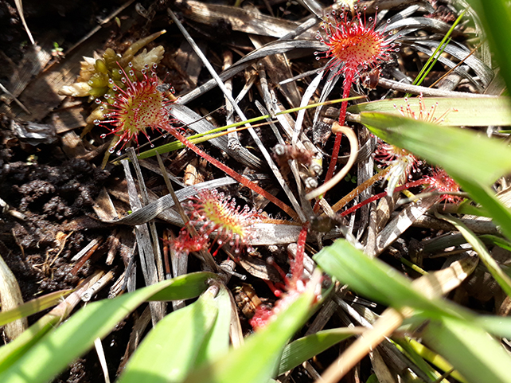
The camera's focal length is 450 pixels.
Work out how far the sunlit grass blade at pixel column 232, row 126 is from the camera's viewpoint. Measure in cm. 7.2
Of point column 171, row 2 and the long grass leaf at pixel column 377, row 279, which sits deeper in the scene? point column 171, row 2
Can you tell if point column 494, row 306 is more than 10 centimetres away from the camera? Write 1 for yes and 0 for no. 0
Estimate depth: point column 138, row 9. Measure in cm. 8.3
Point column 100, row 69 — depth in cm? 7.6
